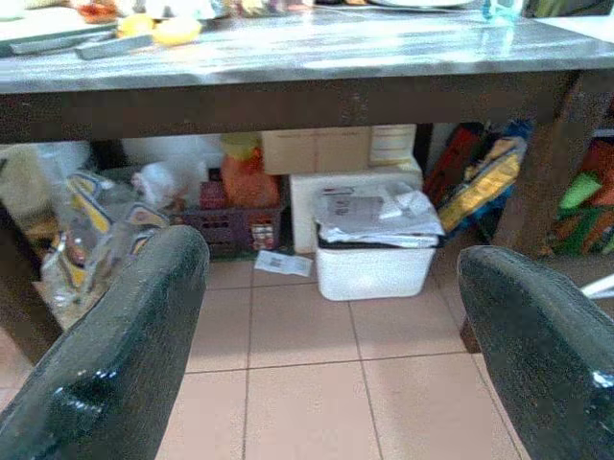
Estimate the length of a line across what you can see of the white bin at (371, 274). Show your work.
Actual span ≈ 29.5 cm
Edges: (317, 274), (426, 274)
Span in the image = 426 - 317 = 109 px
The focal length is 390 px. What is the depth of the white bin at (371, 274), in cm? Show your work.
Distance from the camera = focal length × actual span / span in the image = 390 × 29.5 / 109 = 105.6 cm
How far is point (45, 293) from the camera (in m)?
1.081
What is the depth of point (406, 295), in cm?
112.1
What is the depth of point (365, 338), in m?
1.017
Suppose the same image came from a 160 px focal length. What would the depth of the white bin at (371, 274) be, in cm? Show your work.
Distance from the camera = focal length × actual span / span in the image = 160 × 29.5 / 109 = 43.3 cm
